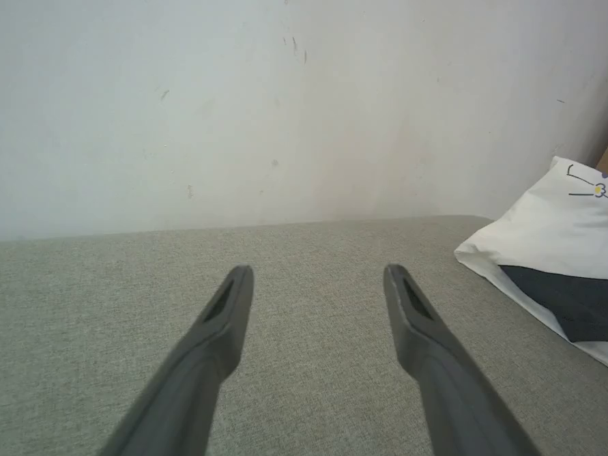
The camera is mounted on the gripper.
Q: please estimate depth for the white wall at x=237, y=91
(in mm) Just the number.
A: 450
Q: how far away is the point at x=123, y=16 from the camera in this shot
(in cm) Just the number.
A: 36.6
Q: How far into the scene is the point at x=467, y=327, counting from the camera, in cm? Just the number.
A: 27.6
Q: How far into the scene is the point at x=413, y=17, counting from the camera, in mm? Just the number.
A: 492
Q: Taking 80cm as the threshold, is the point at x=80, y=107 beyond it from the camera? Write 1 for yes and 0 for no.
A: 0
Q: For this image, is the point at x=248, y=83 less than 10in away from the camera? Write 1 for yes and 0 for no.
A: 0
